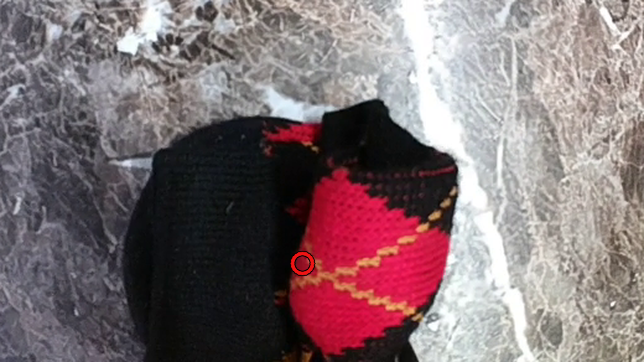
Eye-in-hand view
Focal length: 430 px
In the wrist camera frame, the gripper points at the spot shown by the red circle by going up.
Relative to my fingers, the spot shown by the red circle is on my left.
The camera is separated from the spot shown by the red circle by 8 centimetres.
